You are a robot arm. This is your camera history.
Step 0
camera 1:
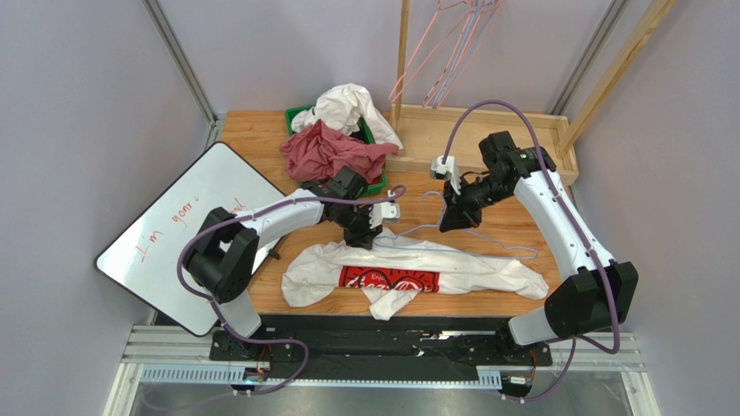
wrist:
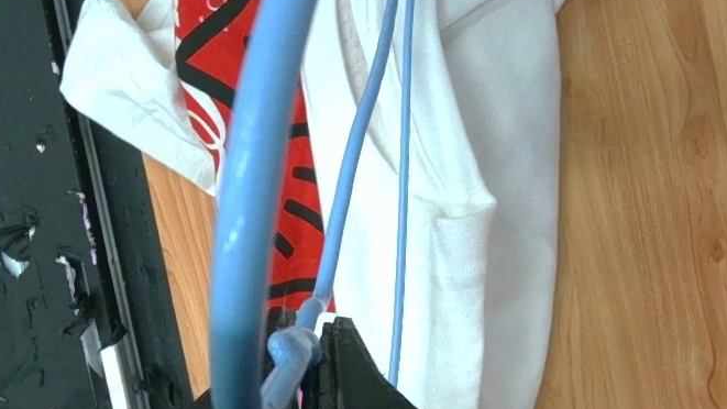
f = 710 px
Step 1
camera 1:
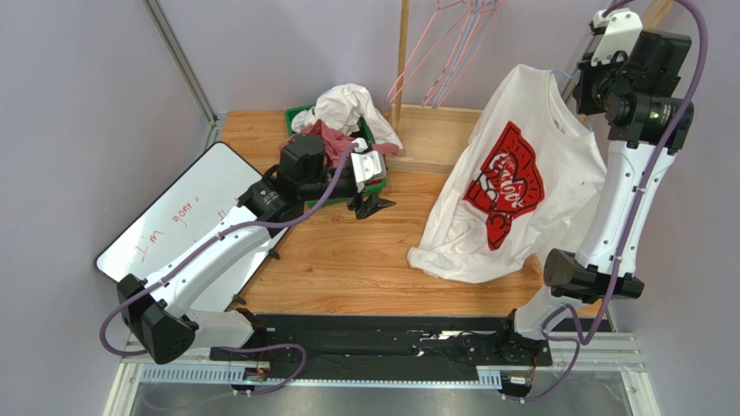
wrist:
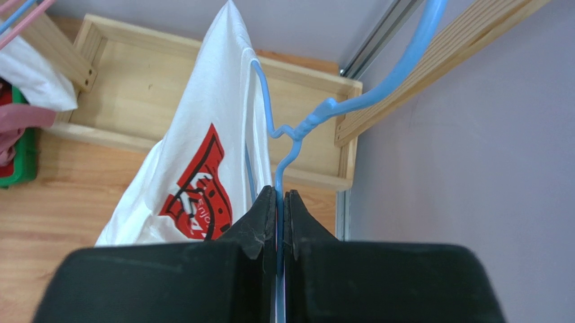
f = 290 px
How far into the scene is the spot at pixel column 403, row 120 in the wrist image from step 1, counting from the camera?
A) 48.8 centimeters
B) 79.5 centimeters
A
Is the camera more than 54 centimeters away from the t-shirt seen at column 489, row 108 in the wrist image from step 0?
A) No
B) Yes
A
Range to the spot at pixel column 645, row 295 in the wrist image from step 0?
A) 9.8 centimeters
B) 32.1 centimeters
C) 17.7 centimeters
B
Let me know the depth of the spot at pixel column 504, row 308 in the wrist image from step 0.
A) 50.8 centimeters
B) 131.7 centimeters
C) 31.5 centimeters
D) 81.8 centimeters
C
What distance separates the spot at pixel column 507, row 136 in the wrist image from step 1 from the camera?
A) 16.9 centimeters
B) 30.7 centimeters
B
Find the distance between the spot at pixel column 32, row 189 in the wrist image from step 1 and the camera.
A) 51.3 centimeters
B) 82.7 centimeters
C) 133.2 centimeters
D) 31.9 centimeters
A
